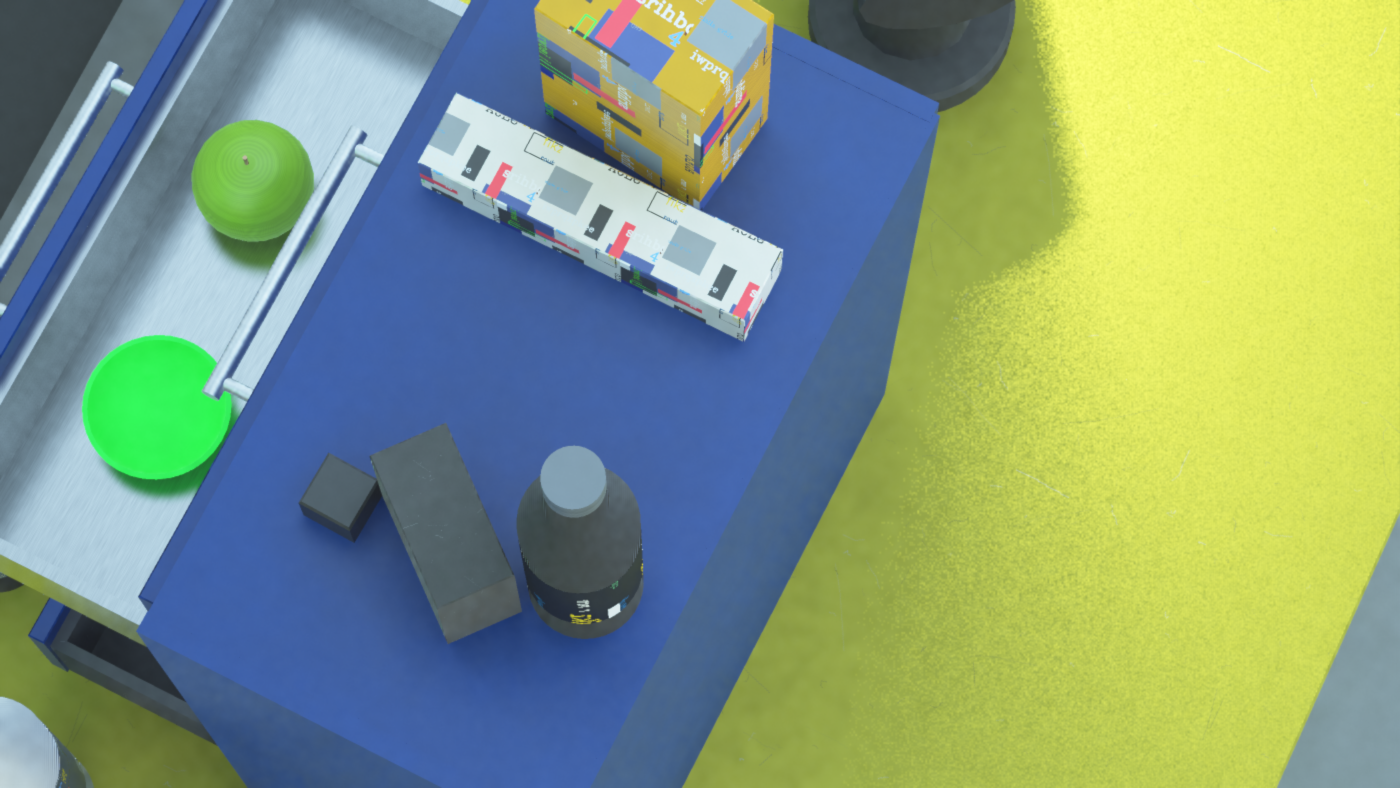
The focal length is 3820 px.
Looking at pixel (840,451) and the box near (447,533), what sits nearer the lens is the box near (447,533).
Looking at the block near (341,497) and pixel (66,175), what sits nearer the lens is the block near (341,497).
Looking at pixel (945,61) and the bottle near (581,545), what sits nearer the lens is the bottle near (581,545).
Looking at pixel (374,601) and pixel (1344,77), what sits nearer the lens is pixel (374,601).
